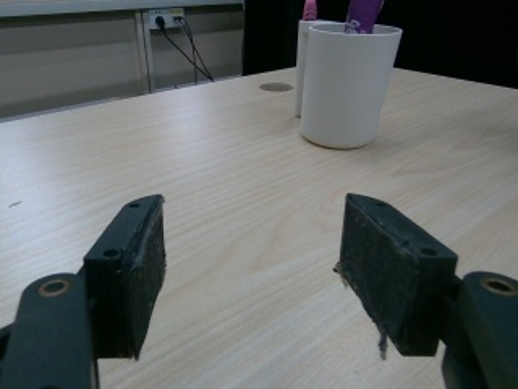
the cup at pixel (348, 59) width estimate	0.067 metres
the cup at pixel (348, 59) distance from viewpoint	0.273 metres
